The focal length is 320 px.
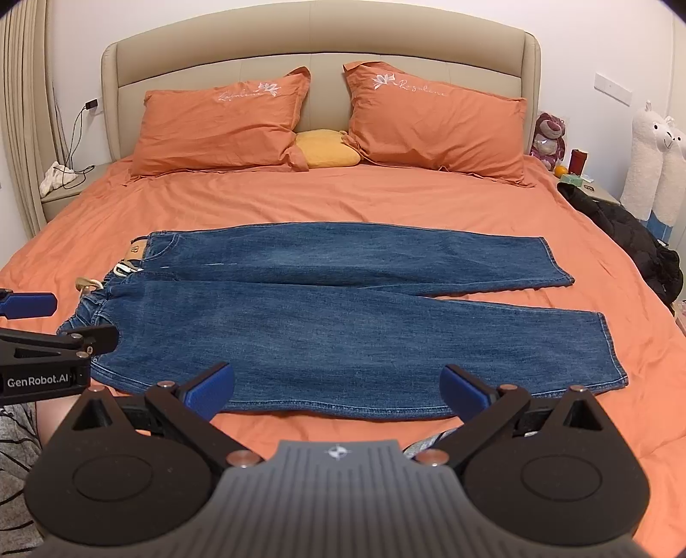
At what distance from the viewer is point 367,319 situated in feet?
1.523

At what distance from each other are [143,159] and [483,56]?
54.28 inches

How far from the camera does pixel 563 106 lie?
43.06 inches

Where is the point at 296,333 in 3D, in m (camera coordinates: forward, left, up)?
(0.442, 0.064, -0.061)

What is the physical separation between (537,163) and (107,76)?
77.75 inches

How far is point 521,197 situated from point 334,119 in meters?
0.722

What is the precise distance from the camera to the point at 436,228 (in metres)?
0.671

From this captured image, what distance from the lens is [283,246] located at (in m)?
0.604

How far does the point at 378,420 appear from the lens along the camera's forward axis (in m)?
0.357

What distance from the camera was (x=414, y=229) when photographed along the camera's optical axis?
0.664 metres

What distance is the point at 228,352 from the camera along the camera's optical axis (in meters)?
0.410

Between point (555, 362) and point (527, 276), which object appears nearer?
point (555, 362)

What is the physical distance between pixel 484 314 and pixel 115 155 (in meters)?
1.595

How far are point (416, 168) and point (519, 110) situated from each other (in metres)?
0.546

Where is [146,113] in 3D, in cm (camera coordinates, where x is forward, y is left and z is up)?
(92.8, 75.6, 68.1)

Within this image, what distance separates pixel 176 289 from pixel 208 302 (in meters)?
0.063

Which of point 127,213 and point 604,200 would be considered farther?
point 604,200

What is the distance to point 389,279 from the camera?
1.719 feet

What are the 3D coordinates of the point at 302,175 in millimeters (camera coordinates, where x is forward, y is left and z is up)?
(901, 116, 339)

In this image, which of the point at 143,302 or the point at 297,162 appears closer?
the point at 143,302

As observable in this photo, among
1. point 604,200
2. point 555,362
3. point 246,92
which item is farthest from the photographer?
point 604,200

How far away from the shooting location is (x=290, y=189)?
2.664 feet

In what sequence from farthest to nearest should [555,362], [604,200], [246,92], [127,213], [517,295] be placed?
1. [604,200]
2. [246,92]
3. [127,213]
4. [517,295]
5. [555,362]
